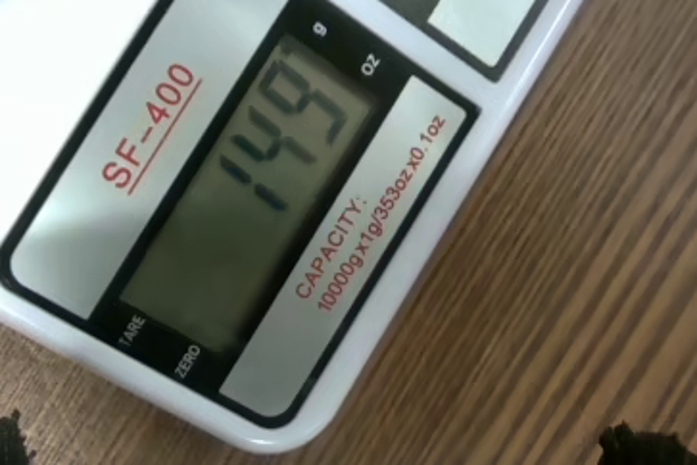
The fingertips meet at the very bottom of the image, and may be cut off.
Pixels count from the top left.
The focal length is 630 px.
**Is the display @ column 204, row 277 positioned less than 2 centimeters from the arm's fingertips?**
No

